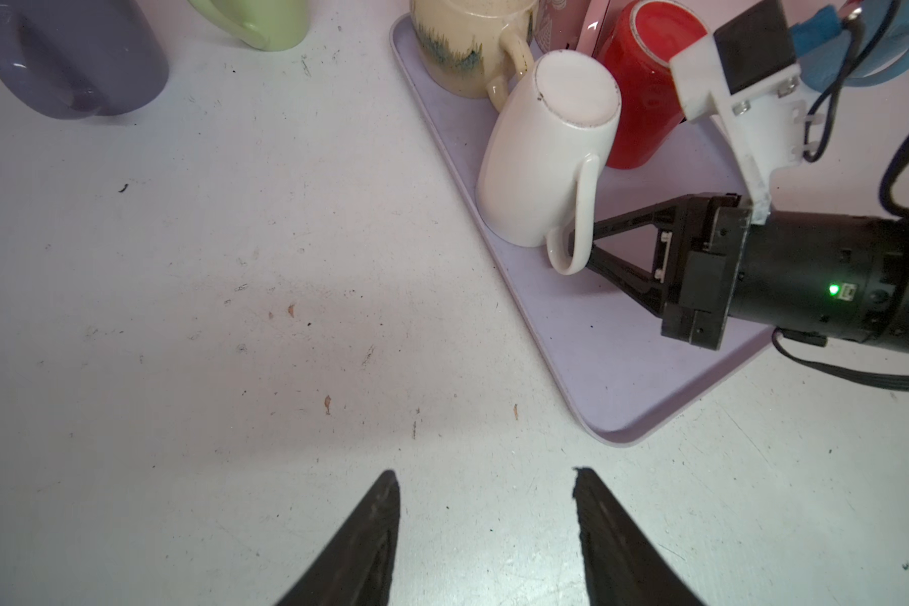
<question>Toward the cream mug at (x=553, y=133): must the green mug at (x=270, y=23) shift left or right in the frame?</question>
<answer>right</answer>
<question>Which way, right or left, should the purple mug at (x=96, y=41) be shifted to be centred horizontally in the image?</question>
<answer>right</answer>
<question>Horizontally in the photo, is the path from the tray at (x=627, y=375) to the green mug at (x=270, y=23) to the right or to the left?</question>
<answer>left</answer>
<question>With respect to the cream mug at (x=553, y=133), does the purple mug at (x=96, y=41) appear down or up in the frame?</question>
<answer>up</answer>
